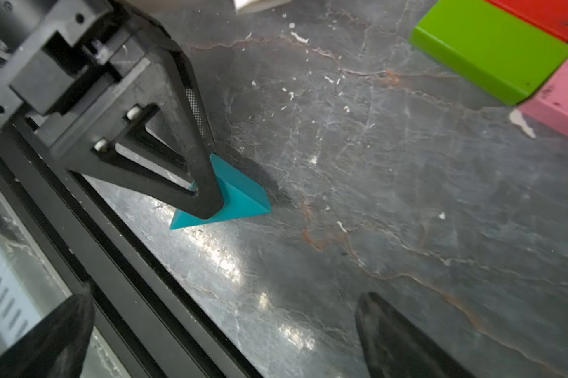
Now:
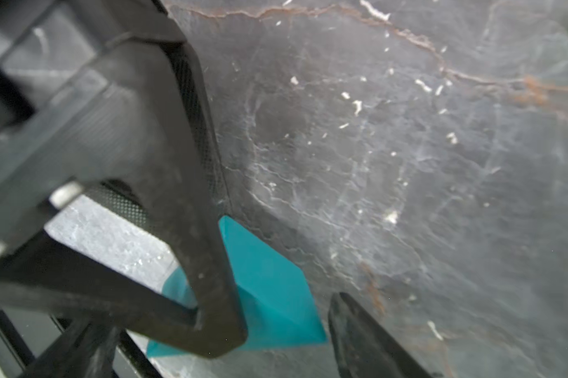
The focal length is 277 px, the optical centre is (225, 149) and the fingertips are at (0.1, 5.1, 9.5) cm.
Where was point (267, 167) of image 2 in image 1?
[238, 138]
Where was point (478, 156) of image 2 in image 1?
[362, 118]
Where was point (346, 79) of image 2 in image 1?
[284, 80]
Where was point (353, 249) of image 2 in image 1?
[291, 182]
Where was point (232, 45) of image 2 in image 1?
[216, 65]
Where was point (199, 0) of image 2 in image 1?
[195, 39]
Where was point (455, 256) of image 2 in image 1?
[351, 179]
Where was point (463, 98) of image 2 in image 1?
[351, 85]
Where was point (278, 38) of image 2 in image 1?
[243, 59]
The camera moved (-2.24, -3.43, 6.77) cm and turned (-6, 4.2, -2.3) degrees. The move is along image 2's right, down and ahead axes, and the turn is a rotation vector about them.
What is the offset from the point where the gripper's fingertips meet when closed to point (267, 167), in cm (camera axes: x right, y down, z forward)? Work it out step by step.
Match in image 1: (238, 138)
Lens distortion: small
Corrected for the turn = (238, 138) rotated by (6, -4.2, 2.3) degrees = (219, 109)
Parallax in y = 109 − 167 = -58 px
Pixels from centre = 109 − 149 = -40 px
Depth = (focal length × move down − pixels from centre × move ahead) / parallax = (277 × (-3.43) − (-40) × 6.77) / (-58) = (-950.11 − (-270.8)) / (-58) = -679.31 / (-58) = 11.7 cm
Right of the camera = (x − centre x) × depth / focal length = (267 − 225) × 11.7 / 277 = 1.8 cm
Down from the camera = (y − centre y) × depth / focal length = (167 − 149) × 11.7 / 277 = 0.8 cm
Offset = (right, down, depth) − fingertips = (1.8, 0.8, 11.7) − (0.1, 5.1, 9.5) = (1.7, -4.3, 2.2) cm
Would the fingertips close on that exact spot? no
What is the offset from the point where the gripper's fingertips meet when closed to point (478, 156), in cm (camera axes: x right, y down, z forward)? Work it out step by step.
Match in image 1: (362, 118)
Lens distortion: small
Corrected for the turn = (362, 118) rotated by (6, -4.2, 2.3) degrees = (341, 95)
Parallax in x = 341 − 478 = -137 px
Pixels from centre = 341 − 225 = 116 px
Depth = (focal length × move right − pixels from centre × move ahead) / parallax = (277 × (-2.24) − 116 × 6.77) / (-137) = (-620.48 − 785.32) / (-137) = -1405.8 / (-137) = 10.3 cm
Right of the camera = (x − centre x) × depth / focal length = (478 − 225) × 10.3 / 277 = 9.4 cm
Down from the camera = (y − centre y) × depth / focal length = (156 − 149) × 10.3 / 277 = 0.3 cm
Offset = (right, down, depth) − fingertips = (9.4, 0.3, 10.3) − (0.1, 5.1, 9.5) = (9.3, -4.8, 0.8) cm
Would the fingertips close on that exact spot? no
